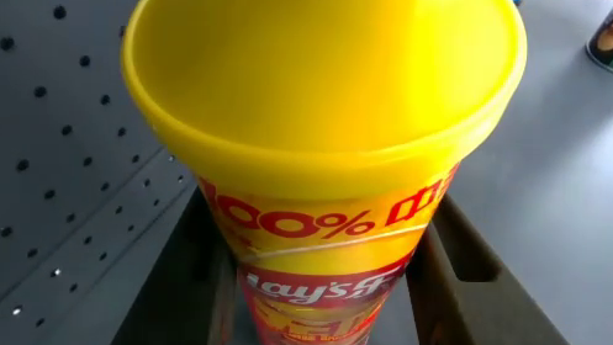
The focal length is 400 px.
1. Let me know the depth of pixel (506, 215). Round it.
11 in
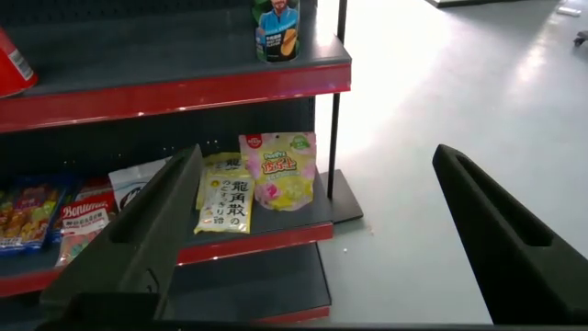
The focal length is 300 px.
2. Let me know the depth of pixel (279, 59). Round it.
17 in
